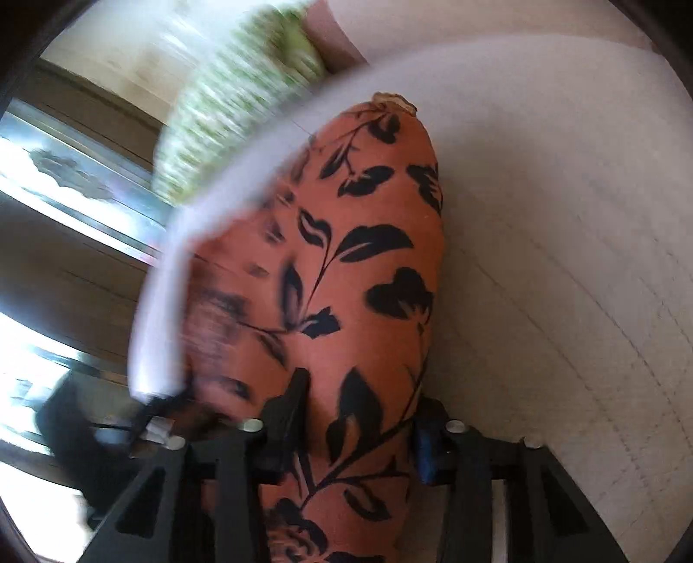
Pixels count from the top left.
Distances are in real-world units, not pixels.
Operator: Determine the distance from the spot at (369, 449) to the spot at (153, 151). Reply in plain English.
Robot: The spot at (369, 449) and the spot at (153, 151) sit about 1315 millimeters from each other.
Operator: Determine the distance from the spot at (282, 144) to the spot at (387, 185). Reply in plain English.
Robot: The spot at (282, 144) and the spot at (387, 185) sit about 300 millimeters from each other.
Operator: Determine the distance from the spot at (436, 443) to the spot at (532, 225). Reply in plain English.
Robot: The spot at (436, 443) and the spot at (532, 225) sit about 117 millimeters from each other.
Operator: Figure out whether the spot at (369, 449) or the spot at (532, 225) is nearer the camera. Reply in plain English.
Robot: Of the spot at (532, 225) and the spot at (369, 449), nearest the camera position is the spot at (369, 449).
